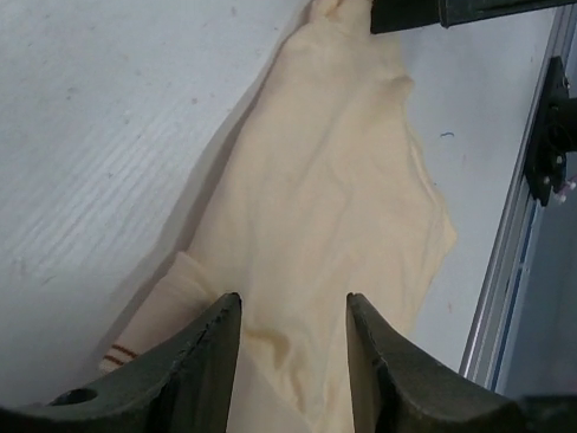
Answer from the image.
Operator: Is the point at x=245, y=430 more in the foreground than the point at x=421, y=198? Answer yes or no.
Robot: yes
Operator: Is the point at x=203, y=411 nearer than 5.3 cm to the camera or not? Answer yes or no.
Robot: no
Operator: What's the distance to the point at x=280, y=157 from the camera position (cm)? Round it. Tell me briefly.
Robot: Roughly 20 cm.
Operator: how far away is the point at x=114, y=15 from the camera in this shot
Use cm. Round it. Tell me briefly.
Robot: Looks like 15 cm.
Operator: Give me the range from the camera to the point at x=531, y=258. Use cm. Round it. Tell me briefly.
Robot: About 48 cm.
